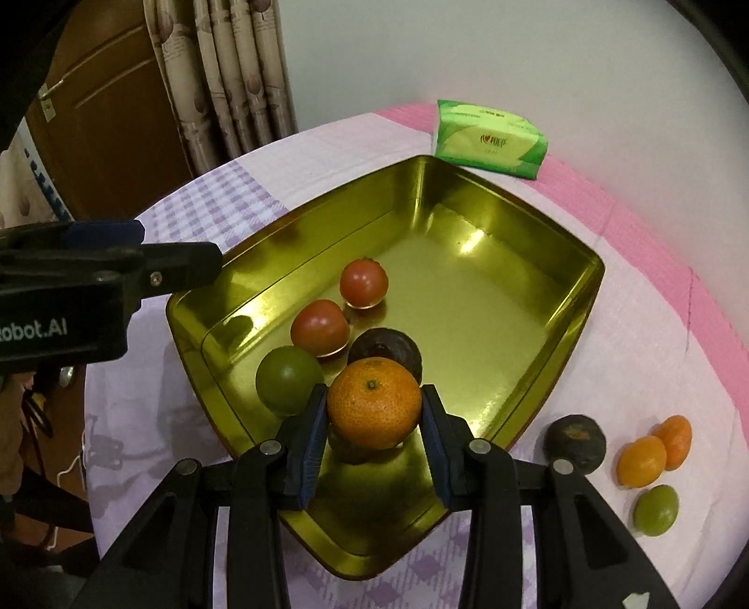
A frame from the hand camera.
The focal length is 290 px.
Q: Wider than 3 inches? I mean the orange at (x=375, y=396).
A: No
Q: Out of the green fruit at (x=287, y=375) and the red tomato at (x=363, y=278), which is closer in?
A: green fruit
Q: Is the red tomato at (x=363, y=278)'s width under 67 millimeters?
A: Yes
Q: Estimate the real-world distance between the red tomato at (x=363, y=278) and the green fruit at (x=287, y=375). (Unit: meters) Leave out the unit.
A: 0.073
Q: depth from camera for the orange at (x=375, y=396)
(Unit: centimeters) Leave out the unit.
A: 10.0
